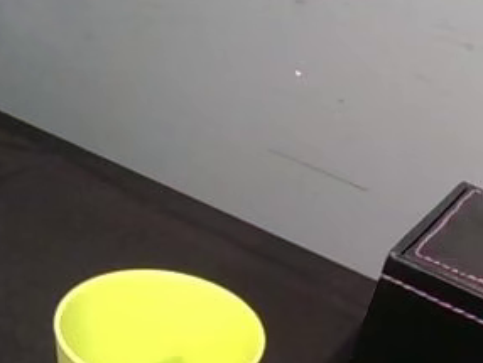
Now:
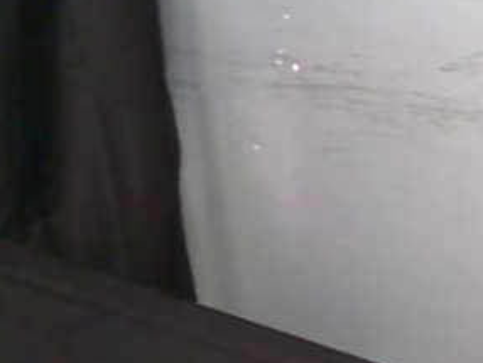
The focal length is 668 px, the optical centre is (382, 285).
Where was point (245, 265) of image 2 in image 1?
out of view
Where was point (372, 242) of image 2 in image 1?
[120, 68]
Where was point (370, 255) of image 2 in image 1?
[116, 84]
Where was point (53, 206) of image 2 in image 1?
out of view
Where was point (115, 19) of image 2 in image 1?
out of view
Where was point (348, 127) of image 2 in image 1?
out of view
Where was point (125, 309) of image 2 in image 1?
out of view
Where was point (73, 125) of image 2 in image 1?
out of view
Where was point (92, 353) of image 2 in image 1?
out of view
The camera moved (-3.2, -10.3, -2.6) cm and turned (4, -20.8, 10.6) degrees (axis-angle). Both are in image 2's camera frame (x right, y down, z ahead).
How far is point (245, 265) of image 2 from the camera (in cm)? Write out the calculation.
In image 1: out of view, so can't triangulate
Depth by eye ≈ 101.4 cm
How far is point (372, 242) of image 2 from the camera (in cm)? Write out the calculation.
In image 1: (120, 68)
Lens distortion: small
Without the rotation = (120, 68) rotated by (-4, 20.8, -10.6) degrees = (348, 159)
Parallax in y = 159 - 242 = -83 px
Pixels from centre = 159 - 285 = -126 px
Depth = (focal length × move down - pixels from centre × move ahead) / parallax = (668 × (-10.3) - (-126) × (-2.6)) / (-83) = (-6880.4 - 327.6) / (-83) = -7208 / (-83) = 86.8 cm
